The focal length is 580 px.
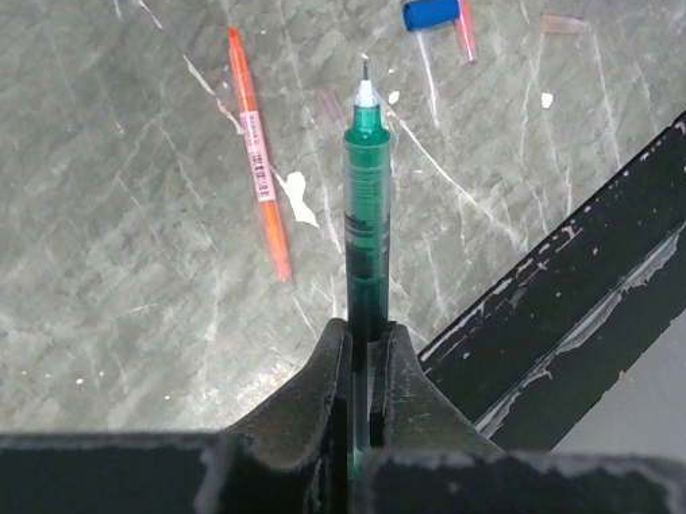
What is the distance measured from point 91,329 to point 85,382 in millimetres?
28

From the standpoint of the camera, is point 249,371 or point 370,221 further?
point 249,371

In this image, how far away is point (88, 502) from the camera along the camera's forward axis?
0.033m

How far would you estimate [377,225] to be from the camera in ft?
0.397

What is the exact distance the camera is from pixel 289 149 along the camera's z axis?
0.335 metres

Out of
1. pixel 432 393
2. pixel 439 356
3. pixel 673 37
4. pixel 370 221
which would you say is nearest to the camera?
pixel 432 393

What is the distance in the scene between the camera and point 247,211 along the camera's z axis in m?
0.331

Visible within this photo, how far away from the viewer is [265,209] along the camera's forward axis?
0.328 metres

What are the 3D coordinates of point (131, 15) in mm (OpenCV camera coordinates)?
(-107, -124, 310)

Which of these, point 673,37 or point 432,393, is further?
point 673,37

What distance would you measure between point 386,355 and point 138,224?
0.237 metres

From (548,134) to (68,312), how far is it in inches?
11.97

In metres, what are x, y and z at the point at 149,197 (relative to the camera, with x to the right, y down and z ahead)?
(-0.101, -0.031, 0.319)

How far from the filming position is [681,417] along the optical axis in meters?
0.417

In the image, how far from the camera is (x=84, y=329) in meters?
0.315

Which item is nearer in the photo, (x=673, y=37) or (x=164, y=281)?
(x=164, y=281)

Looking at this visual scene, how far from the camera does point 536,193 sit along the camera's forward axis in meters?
0.376

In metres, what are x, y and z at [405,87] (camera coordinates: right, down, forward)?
(0.038, -0.102, 0.349)

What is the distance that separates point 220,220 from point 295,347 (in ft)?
0.275

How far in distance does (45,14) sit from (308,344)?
217 mm

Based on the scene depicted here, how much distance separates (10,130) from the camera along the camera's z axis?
30.1cm

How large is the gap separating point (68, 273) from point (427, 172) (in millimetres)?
206

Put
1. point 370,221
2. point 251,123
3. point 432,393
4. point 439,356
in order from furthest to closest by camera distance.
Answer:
point 439,356 → point 251,123 → point 370,221 → point 432,393
